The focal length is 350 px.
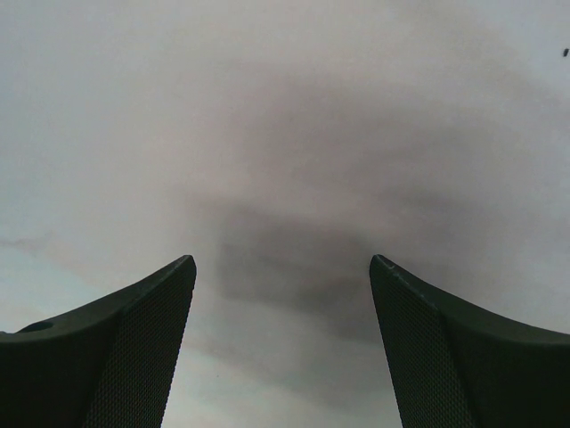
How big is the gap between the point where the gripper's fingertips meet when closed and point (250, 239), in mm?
28

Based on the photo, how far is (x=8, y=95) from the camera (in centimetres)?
20.7

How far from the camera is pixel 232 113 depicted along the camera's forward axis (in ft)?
0.535

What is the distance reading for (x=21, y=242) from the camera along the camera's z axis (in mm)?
224

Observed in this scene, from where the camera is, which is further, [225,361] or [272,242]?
[225,361]

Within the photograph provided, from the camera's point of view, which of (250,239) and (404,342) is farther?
(250,239)

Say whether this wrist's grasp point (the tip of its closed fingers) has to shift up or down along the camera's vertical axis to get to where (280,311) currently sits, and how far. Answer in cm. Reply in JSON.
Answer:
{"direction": "down", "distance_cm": 2.7}

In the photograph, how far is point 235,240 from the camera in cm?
17.3

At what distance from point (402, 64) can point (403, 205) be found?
0.056m

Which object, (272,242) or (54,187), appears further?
(54,187)

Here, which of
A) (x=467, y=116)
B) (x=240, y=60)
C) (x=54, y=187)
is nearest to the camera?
(x=467, y=116)

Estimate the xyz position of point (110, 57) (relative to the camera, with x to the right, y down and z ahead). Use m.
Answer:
(-0.091, -0.083, 0.180)

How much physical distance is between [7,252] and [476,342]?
27.6 centimetres

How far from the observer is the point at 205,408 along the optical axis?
0.646 ft

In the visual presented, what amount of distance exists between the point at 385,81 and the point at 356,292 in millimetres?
91

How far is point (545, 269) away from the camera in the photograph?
13.2 cm

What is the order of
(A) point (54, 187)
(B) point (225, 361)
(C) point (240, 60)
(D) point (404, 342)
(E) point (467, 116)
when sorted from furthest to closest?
(A) point (54, 187), (B) point (225, 361), (C) point (240, 60), (E) point (467, 116), (D) point (404, 342)

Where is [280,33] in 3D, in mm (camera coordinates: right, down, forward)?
(-2, -80, 150)

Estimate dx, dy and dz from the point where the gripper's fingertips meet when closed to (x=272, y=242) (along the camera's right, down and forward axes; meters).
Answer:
(-0.005, -0.008, 0.018)

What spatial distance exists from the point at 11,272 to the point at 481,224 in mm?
280

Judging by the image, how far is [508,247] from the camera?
135 mm

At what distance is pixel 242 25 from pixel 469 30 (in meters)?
0.093

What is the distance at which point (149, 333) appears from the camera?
10.0 centimetres

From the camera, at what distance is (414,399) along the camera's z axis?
100 mm

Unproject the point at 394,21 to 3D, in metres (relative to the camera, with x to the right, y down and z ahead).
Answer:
(0.043, -0.076, 0.135)

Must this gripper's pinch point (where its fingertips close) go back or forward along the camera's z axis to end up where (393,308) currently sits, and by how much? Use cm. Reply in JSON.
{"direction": "back", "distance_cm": 3.1}

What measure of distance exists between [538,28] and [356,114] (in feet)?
0.222
